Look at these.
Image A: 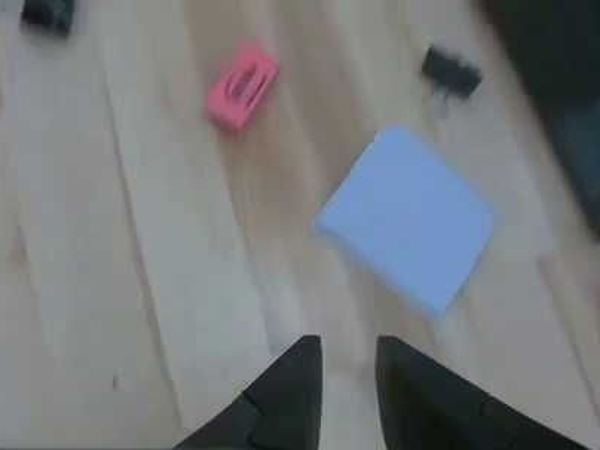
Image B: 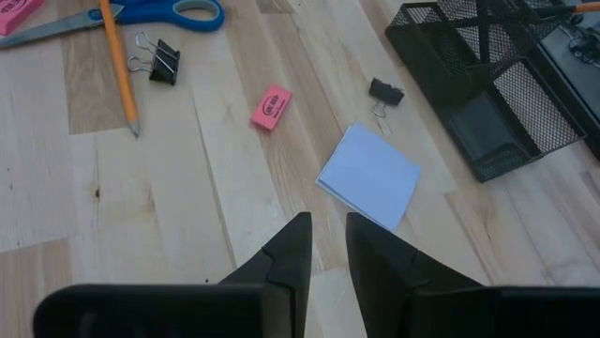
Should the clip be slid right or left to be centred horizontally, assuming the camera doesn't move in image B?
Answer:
right
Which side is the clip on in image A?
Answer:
right
